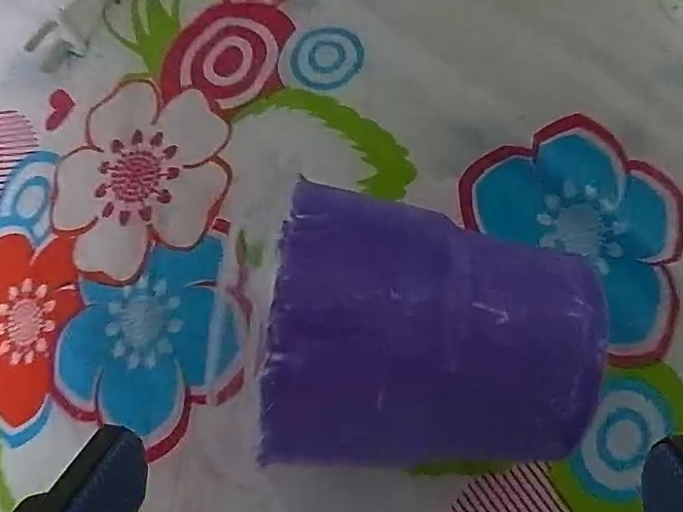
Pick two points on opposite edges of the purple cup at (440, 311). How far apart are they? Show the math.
Real span ≈ 5.3 cm
Opposite edges: (416, 465), (455, 225)
Span in the image = √((455 − 416)² + (465 − 225)²) = 243 px
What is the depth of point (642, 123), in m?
0.192
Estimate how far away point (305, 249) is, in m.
0.112
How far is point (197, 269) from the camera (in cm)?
18.3
